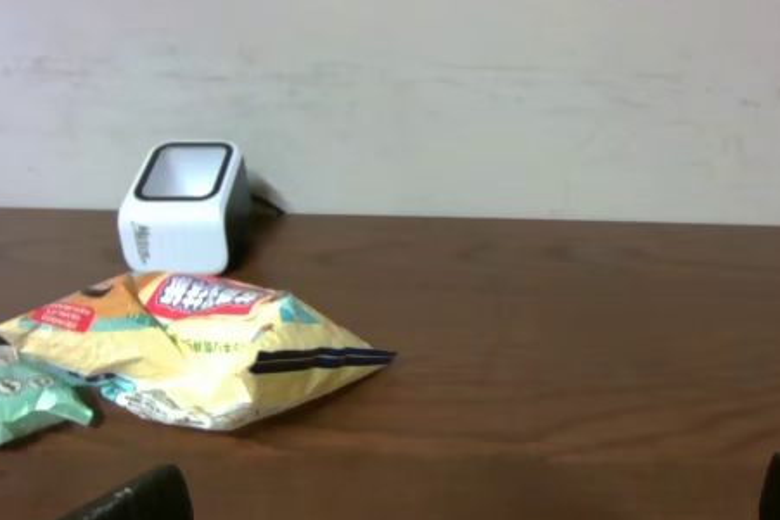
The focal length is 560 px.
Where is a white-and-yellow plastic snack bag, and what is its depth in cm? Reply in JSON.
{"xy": [206, 351], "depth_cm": 32.6}
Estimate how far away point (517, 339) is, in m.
0.422
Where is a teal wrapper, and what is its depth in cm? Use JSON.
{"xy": [4, 398], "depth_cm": 31.0}
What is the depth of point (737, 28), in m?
0.515
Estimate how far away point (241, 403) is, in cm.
31.2
